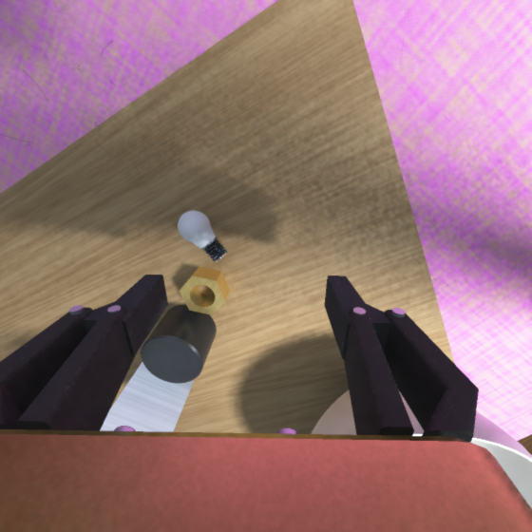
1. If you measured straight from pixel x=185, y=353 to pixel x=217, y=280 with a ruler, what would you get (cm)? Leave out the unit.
5.9
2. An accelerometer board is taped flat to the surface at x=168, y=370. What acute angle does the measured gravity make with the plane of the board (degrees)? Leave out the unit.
90
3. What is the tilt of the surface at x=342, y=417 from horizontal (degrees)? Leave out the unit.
69
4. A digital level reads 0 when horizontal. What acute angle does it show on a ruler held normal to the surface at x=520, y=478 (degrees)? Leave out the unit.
17
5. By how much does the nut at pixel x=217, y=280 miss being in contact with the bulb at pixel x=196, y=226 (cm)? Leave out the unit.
1.3
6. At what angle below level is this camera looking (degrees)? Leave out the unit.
64
